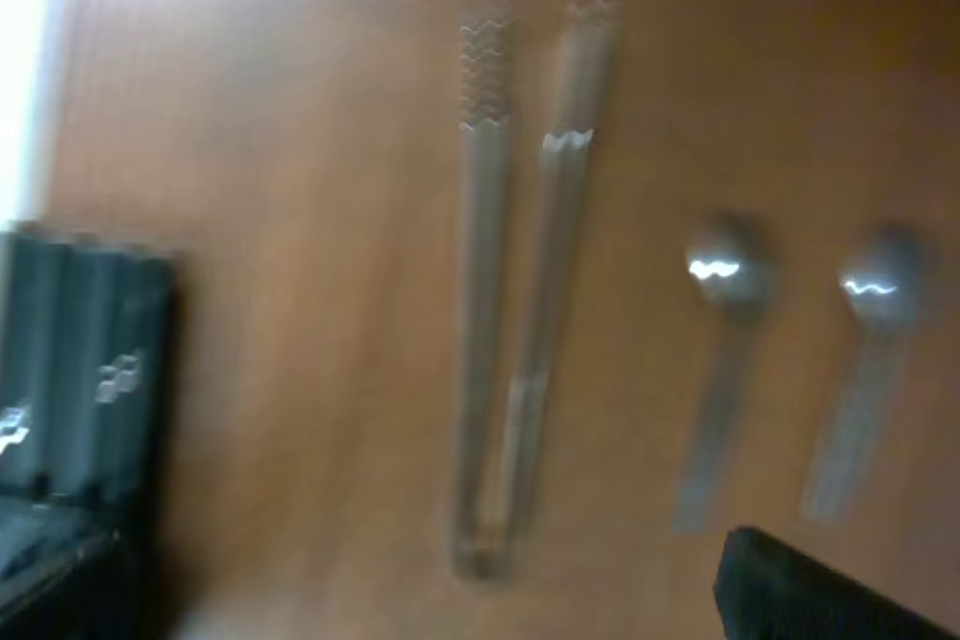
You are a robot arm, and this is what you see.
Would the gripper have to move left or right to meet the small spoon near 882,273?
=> right
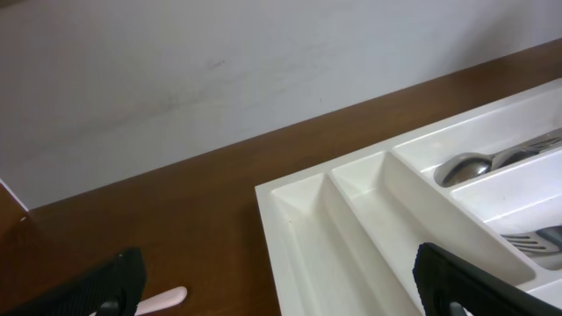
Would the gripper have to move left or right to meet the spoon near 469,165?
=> right
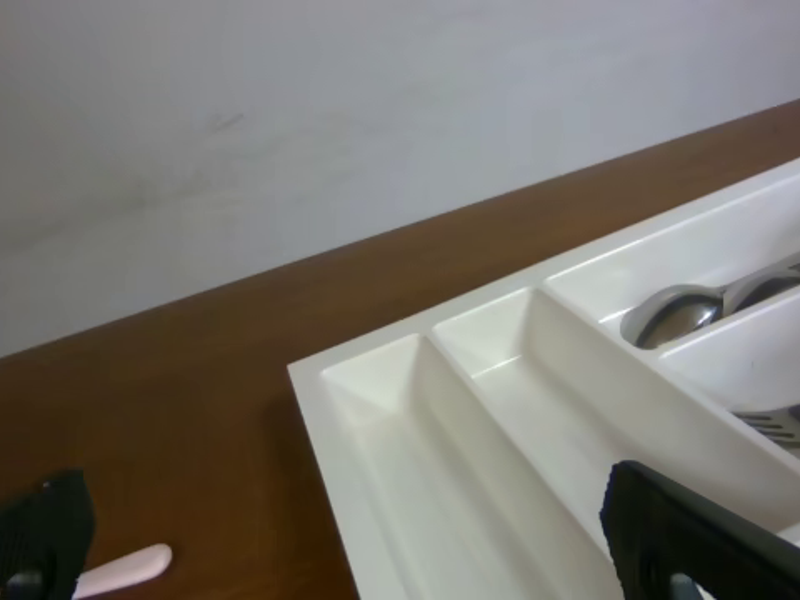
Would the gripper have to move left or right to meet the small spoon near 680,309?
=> right
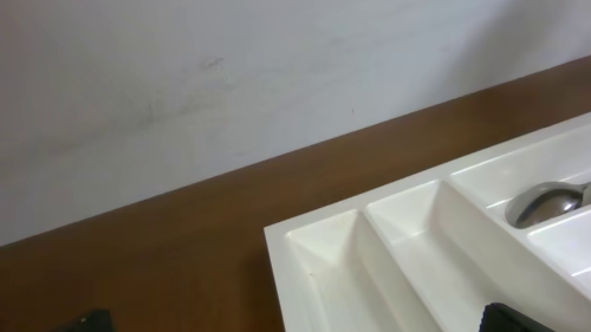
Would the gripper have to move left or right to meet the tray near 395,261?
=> right
